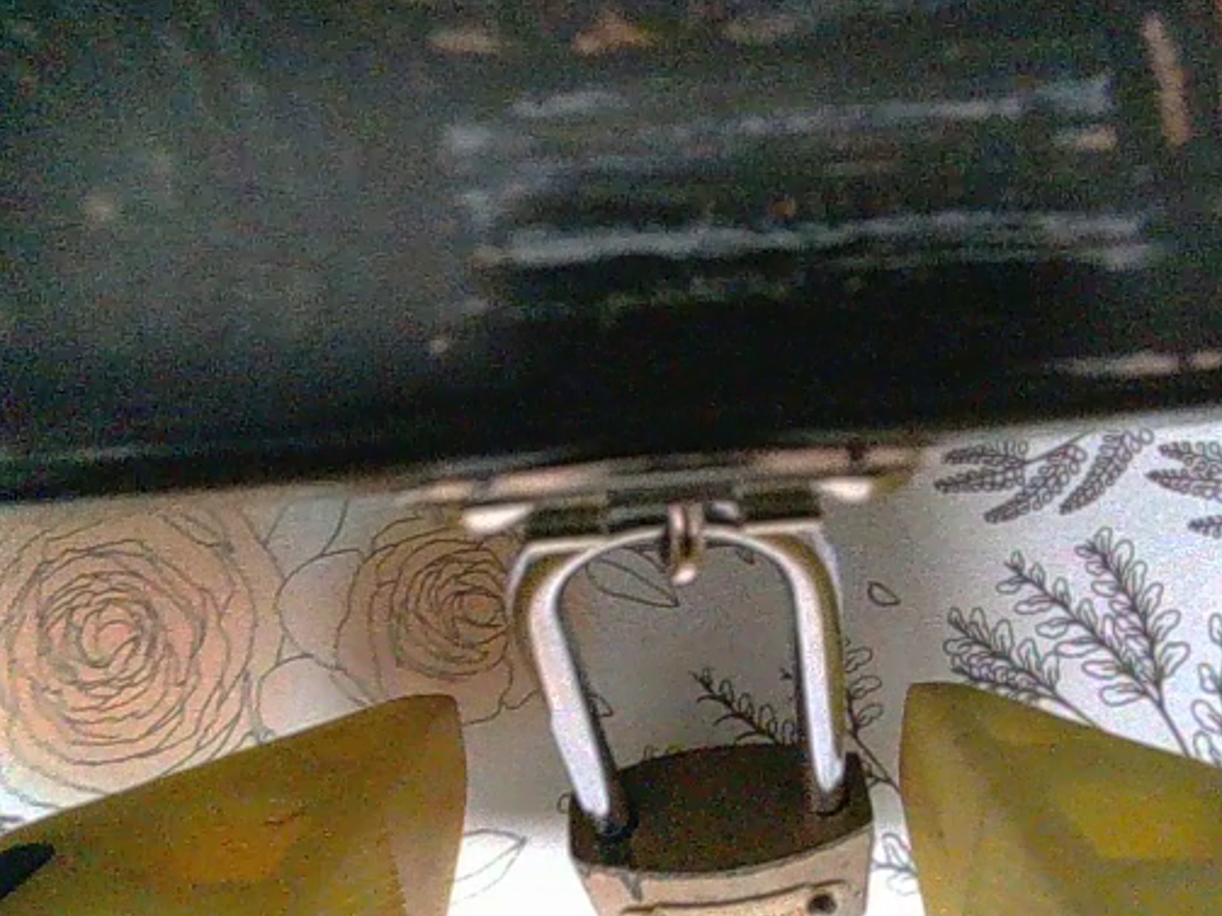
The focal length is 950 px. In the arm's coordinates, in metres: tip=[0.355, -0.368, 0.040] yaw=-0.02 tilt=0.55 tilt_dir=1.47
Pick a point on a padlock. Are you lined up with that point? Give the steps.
Padlock: pixel (717, 863)
Going straight down, the gripper lands at: (675, 688)
Error right in the picture ≈ 0.003 m
Error up in the picture ≈ -0.014 m
Picture right, in the arm's axes = (cos(yaw), sin(yaw)) = (cos(-0.02), sin(-0.02)) = (1.000, -0.020)
Picture up, in the arm's axes = (-sin(yaw), cos(yaw)) = (0.020, 1.000)
Move = error right * picture right + error up * picture up = 0.003 * (1.000, -0.020) + (-0.014) * (0.020, 1.000) = (0.003, -0.014) m
Goal = tip + move = (0.355, -0.368) + (0.003, -0.014) = (0.358, -0.382) m
Length of the move = sqrt(0.003^2 + (-0.014)^2) = 0.014 m
Lined up (within 0.02 m)? 0.014 < 0.02, so yes
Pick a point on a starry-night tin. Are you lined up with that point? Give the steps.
Starry-night tin: pixel (489, 122)
Going straight down, the gripper lands at: (675, 688)
Error right in the picture ≈ -0.011 m
Error up in the picture ≈ 0.040 m
Picture right, in the arm's axes = (cos(yaw), sin(yaw)) = (cos(-0.02), sin(-0.02)) = (1.000, -0.020)
Picture up, in the arm's axes = (-sin(yaw), cos(yaw)) = (0.020, 1.000)
Move = error right * picture right + error up * picture up = -0.011 * (1.000, -0.020) + 0.040 * (0.020, 1.000) = (-0.010, 0.040) m
Goal = tip + move = (0.355, -0.368) + (-0.010, 0.040) = (0.345, -0.328) m
Length of the move = sqrt((-0.010)^2 + 0.040^2) = 0.041 m
Lined up (within 0.02 m)? 0.041 >= 0.02, so no
